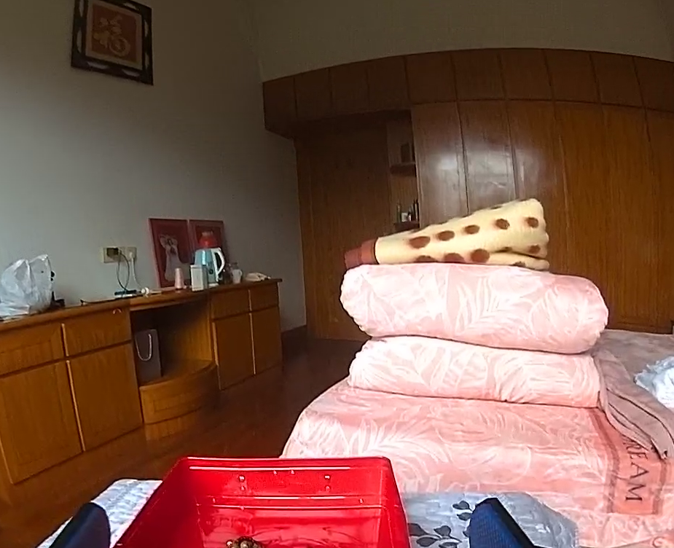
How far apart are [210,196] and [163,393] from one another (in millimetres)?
1728

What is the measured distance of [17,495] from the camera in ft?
3.989

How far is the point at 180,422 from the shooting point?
2.065m

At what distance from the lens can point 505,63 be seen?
3198mm

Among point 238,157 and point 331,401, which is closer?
point 331,401

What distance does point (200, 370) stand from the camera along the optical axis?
7.379ft

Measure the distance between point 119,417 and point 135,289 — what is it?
3.106 feet

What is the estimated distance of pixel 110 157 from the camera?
93.54 inches

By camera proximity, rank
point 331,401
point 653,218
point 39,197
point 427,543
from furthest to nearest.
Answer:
point 653,218 > point 39,197 > point 331,401 > point 427,543

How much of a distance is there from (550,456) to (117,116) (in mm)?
2776

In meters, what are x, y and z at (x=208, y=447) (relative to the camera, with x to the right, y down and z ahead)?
(-0.583, 0.778, 1.871)

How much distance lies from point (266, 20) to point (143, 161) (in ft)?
7.727

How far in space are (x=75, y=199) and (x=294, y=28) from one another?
9.248 ft

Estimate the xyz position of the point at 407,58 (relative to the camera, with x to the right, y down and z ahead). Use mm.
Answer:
(627, -1867, 3502)

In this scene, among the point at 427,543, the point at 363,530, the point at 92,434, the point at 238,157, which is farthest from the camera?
the point at 238,157

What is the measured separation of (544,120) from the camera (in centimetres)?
312.1

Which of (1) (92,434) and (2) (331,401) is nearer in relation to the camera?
(2) (331,401)

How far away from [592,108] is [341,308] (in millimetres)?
2977

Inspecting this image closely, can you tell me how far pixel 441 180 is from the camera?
3.469 metres

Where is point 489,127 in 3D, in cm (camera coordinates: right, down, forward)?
(120.0, -120.4, 329.2)

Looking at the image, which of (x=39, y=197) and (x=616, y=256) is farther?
(x=616, y=256)

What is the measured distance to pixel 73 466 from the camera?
4.839 ft

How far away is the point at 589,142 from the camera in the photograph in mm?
2996
